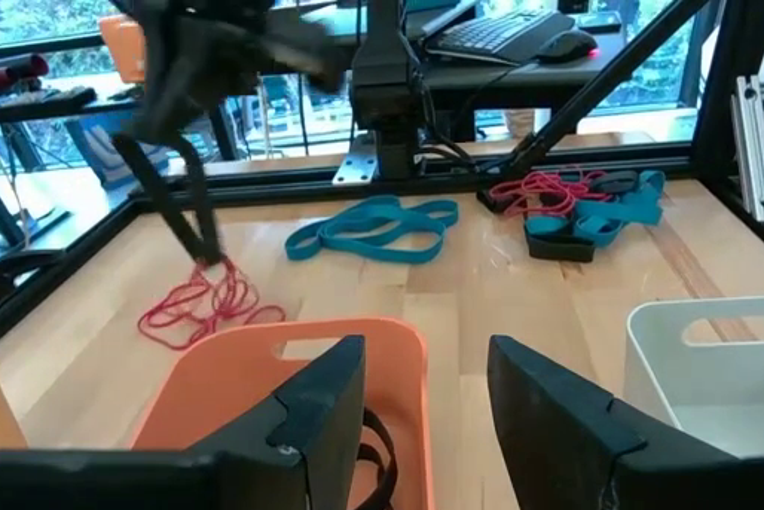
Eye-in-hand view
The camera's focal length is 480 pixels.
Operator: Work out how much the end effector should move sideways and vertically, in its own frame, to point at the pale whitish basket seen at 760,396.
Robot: right 8.5 in; down 4.5 in
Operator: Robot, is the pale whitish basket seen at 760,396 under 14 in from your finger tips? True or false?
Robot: true
